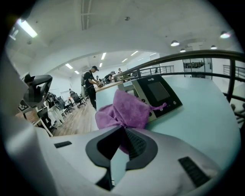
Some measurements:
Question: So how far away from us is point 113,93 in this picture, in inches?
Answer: Looks like 21.8 in.

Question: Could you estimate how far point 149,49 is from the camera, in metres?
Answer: Around 2.986 m.

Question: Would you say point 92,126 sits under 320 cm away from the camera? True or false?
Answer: true

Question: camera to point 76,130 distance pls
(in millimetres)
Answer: The camera is 1228 mm from point 76,130.

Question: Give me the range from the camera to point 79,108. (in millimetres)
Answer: 2886 mm or so.

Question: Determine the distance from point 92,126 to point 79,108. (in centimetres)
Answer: Roughly 235.4 cm in a straight line.

